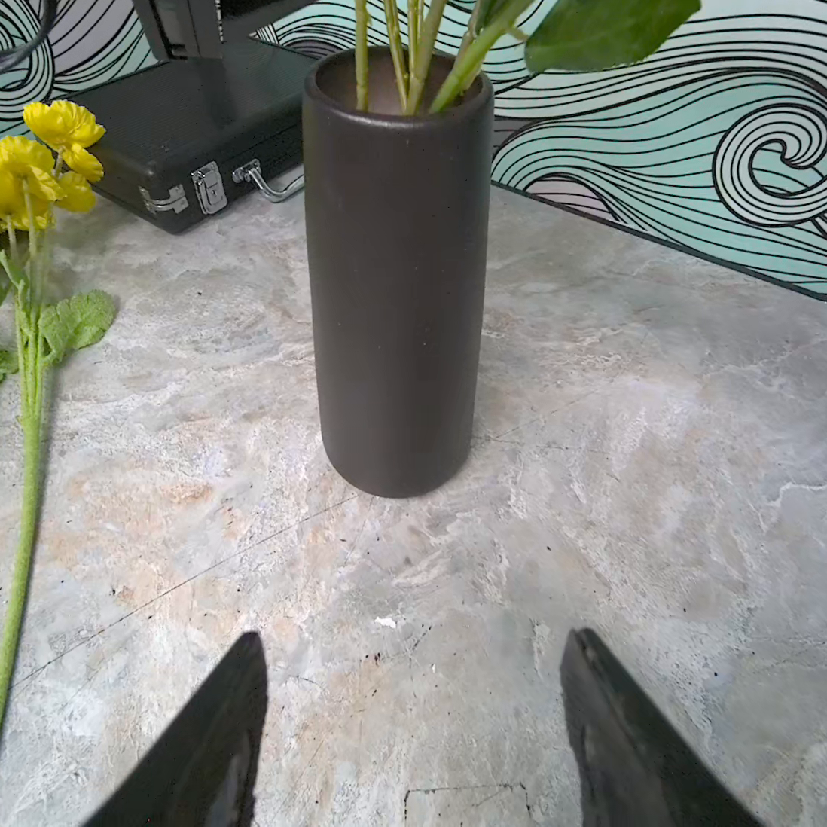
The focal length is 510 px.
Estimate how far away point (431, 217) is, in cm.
19.8
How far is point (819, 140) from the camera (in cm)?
43.3
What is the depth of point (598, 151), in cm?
53.2
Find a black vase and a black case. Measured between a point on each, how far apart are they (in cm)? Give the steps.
Black vase: pixel (395, 172), depth ≈ 18.7 cm
Black case: pixel (194, 116), depth ≈ 52.8 cm
Difference across the image ≈ 28.1 cm
Depth difference = 52.8 - 18.7 = 34.1 cm
Total distance = sqrt(difference across the image^2 + depth difference^2) = sqrt(28.1^2 + 34.1^2) = 44.2 cm
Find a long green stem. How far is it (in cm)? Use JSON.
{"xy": [360, 59], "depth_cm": 18.9}
